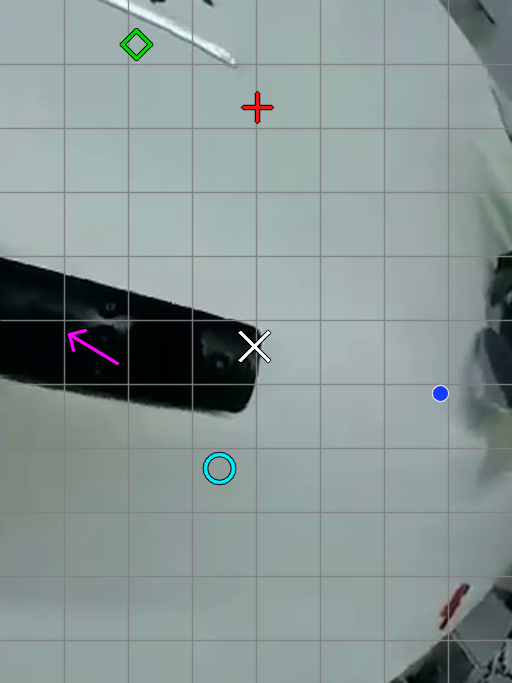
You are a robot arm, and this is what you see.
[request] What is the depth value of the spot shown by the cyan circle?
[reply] 178 millimeters
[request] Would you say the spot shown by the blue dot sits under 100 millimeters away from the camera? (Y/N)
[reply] N
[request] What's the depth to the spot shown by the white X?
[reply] 154 millimeters
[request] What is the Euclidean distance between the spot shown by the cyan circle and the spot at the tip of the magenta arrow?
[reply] 102 millimeters
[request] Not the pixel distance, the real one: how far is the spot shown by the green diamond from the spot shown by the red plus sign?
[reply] 74 millimeters
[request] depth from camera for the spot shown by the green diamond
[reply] 140 millimeters
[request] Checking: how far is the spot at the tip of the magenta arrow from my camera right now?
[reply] 111 millimeters
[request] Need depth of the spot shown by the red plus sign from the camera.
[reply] 183 millimeters
